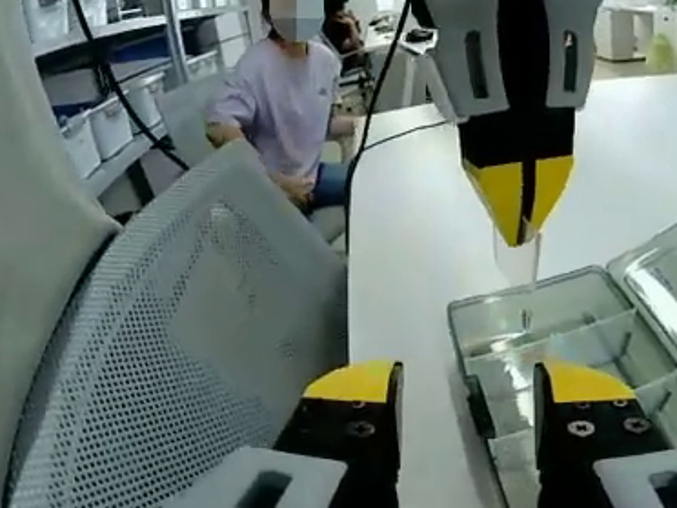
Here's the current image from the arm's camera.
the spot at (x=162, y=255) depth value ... 24.7 centimetres
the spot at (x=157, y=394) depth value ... 20.0 centimetres
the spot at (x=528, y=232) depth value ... 16.3 centimetres
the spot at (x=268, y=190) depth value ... 35.1 centimetres
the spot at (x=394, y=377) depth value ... 10.5 centimetres
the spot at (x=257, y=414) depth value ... 24.7 centimetres
